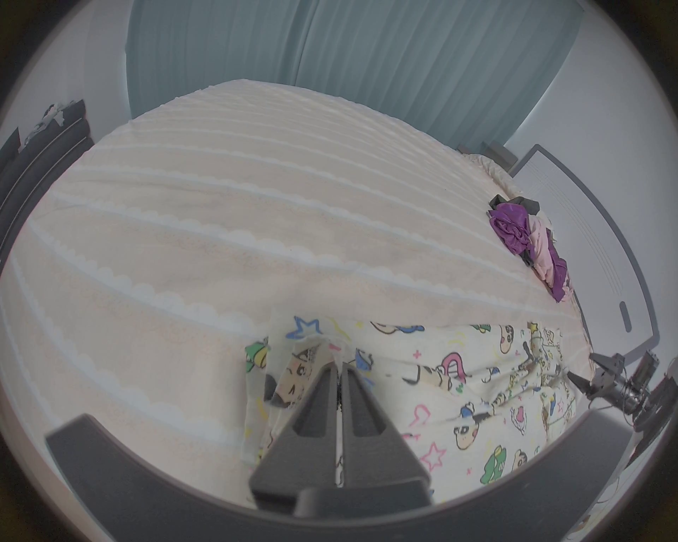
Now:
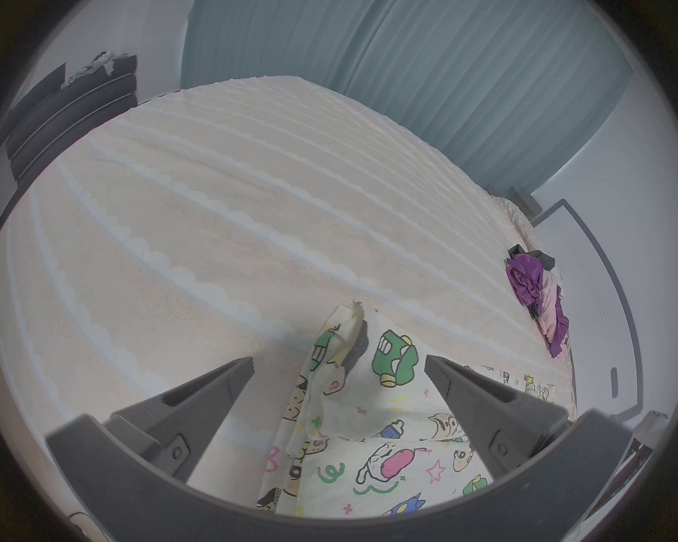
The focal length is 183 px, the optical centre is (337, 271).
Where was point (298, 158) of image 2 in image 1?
[245, 155]
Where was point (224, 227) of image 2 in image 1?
[175, 237]
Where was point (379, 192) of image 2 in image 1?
[334, 168]
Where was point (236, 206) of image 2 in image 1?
[185, 215]
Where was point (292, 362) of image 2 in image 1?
[255, 354]
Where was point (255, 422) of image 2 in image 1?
[228, 420]
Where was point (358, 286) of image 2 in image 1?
[318, 264]
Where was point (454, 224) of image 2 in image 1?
[424, 185]
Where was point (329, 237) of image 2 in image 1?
[281, 222]
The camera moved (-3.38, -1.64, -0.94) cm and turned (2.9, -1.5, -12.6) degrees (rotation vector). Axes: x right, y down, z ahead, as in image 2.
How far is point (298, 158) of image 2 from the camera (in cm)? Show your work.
Same point in image 1: (245, 155)
Lens distortion: too large to triangulate
Depth ≈ 25.4 cm
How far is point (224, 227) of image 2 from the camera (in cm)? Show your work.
Same point in image 1: (175, 237)
Lens distortion: too large to triangulate
Depth ≈ 15.2 cm
